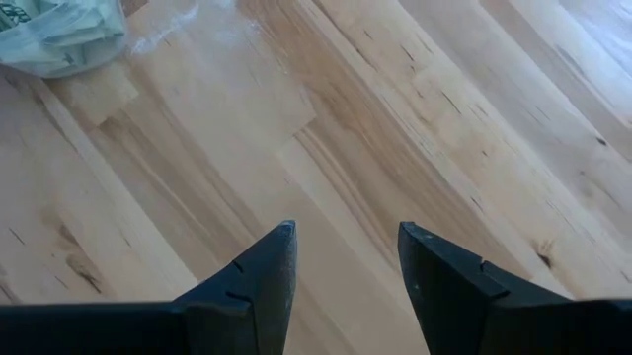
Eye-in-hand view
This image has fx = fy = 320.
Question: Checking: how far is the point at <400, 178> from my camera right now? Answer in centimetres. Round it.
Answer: around 21 cm

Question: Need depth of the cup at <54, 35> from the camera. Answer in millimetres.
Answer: around 182 mm

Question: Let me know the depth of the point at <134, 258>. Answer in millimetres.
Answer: around 201 mm

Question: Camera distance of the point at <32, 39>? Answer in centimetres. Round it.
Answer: around 18 cm

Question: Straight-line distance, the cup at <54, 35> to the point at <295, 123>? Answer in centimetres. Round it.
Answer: around 15 cm

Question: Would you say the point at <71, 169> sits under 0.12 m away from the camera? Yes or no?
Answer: no

